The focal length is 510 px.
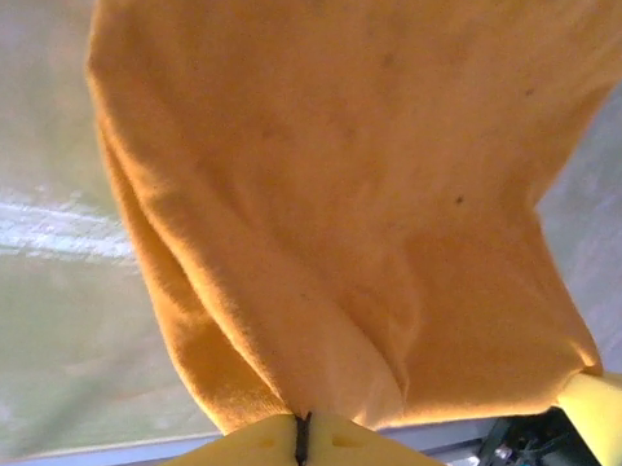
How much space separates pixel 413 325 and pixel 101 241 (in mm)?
132

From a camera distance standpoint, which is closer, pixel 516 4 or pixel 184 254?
pixel 184 254

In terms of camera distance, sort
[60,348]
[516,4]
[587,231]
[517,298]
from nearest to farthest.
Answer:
[60,348] → [516,4] → [517,298] → [587,231]

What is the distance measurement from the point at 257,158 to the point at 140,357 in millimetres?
85

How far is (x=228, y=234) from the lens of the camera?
152 mm

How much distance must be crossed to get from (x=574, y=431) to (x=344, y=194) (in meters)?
0.37

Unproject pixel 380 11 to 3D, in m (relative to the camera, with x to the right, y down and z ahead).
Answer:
(0.023, -0.075, 0.174)

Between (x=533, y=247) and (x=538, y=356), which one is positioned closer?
(x=538, y=356)

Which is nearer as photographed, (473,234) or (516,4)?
(516,4)

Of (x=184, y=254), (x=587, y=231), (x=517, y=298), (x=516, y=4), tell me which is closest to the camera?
(x=184, y=254)

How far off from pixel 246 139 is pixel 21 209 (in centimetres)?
6.9

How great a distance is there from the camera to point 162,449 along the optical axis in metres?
0.21

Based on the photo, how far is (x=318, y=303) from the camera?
6.76 inches

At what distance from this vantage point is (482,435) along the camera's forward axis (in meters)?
0.40

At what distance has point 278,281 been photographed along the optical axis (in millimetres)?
160

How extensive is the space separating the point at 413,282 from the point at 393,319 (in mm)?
20

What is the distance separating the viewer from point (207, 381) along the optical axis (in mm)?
142

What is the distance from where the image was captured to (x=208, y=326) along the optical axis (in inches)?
5.78

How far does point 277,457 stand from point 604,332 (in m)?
0.47

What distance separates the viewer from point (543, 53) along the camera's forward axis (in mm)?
227

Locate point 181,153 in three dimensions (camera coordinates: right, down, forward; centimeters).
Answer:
(-3.8, -2.3, 14.7)

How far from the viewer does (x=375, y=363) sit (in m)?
0.19

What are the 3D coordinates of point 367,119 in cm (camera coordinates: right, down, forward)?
(2.1, -4.2, 19.0)
